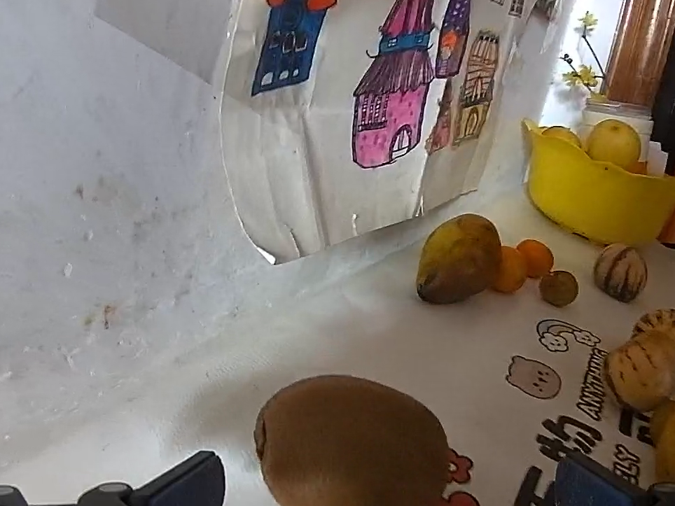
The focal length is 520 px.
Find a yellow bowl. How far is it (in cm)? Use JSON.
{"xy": [604, 204], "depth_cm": 49.1}
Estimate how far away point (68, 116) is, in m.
0.125
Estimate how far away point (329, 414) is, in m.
0.149
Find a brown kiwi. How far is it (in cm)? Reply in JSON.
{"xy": [351, 456], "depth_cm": 14.4}
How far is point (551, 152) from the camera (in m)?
0.508
